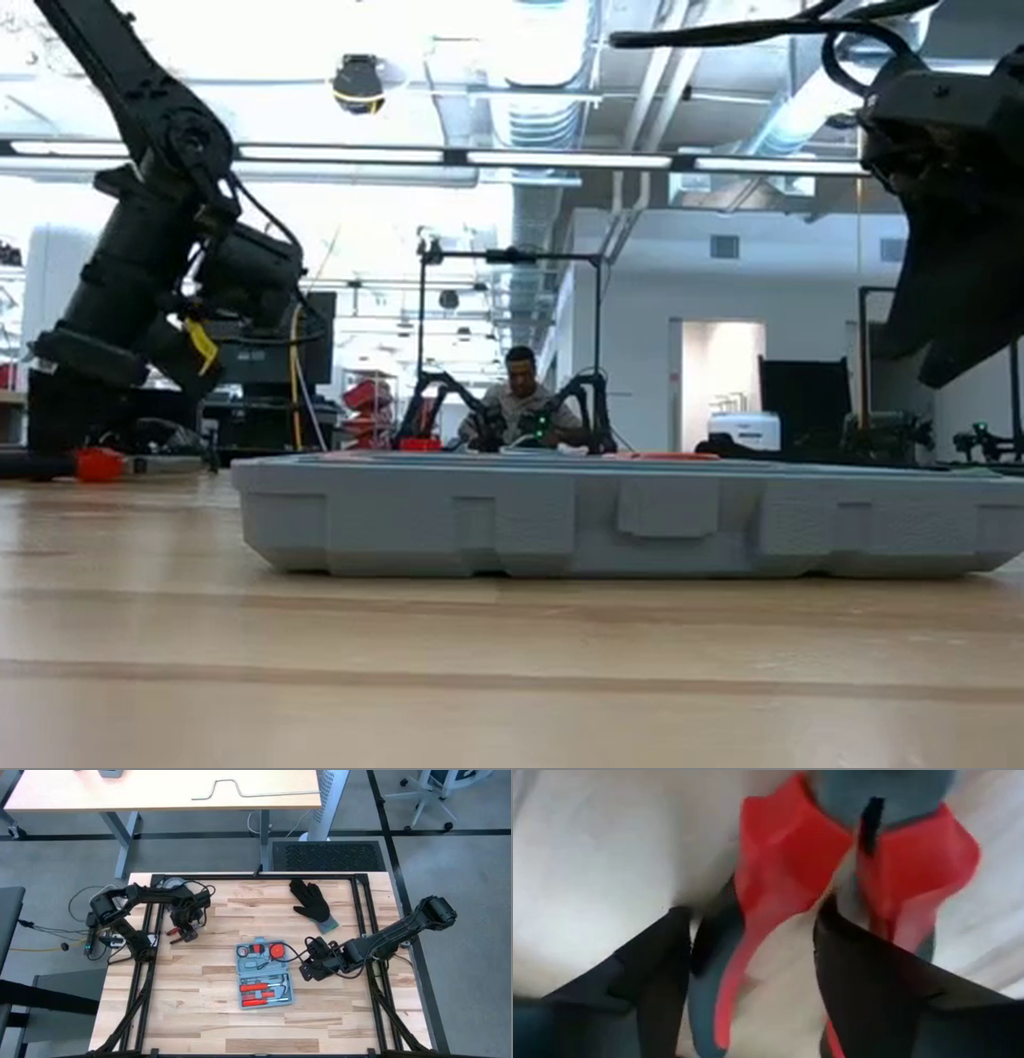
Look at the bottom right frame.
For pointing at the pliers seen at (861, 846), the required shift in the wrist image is up.
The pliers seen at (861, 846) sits 2.9 in from the camera.
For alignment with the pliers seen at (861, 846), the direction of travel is right.
